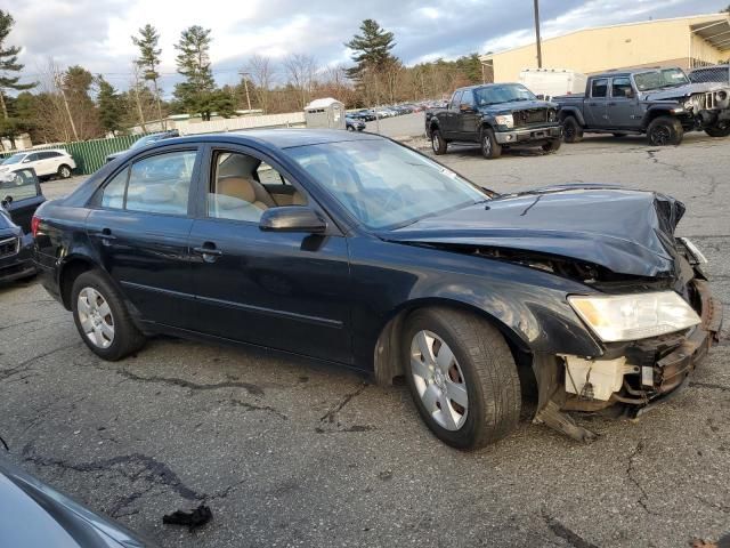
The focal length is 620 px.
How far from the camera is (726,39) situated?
64000mm

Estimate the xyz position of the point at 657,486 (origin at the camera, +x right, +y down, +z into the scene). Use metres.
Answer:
(1.23, 0.89, 2.59)

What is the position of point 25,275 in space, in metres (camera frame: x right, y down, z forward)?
(-4.30, 0.02, 7.84)

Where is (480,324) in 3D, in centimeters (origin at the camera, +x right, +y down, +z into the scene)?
(53, 23, 282)

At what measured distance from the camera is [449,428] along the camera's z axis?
297 cm

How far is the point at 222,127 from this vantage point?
1636 inches

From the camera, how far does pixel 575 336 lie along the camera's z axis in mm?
2535

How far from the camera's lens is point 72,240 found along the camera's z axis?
4645 mm

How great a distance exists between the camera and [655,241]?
2.81 m

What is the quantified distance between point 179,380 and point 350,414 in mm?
1404

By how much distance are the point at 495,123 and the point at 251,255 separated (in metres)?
13.2

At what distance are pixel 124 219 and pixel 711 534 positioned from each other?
3.81 m

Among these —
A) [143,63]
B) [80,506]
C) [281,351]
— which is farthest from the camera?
[143,63]

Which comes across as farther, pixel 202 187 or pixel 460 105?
pixel 460 105

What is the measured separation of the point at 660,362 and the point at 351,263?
1.48 metres

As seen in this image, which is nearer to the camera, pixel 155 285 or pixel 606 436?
pixel 606 436

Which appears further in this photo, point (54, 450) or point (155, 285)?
point (155, 285)

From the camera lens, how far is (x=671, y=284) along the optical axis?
2.69m

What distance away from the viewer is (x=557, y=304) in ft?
8.46

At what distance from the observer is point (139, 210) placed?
428 cm

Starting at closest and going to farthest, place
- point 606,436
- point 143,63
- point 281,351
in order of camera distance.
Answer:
1. point 606,436
2. point 281,351
3. point 143,63

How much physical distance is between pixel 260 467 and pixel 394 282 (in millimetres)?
1141

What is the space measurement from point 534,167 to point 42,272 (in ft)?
36.3
